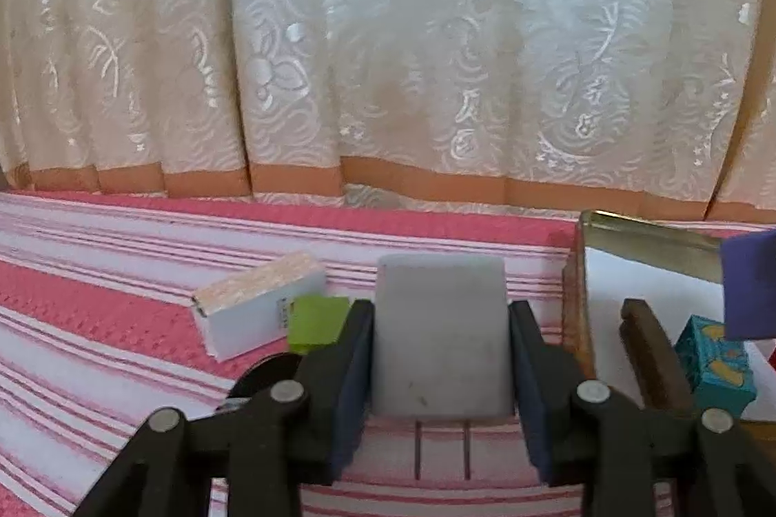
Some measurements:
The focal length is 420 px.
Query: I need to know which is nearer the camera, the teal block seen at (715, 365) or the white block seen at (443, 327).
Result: Looks like the white block.
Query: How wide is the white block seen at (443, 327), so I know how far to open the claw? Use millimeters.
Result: About 35 mm.
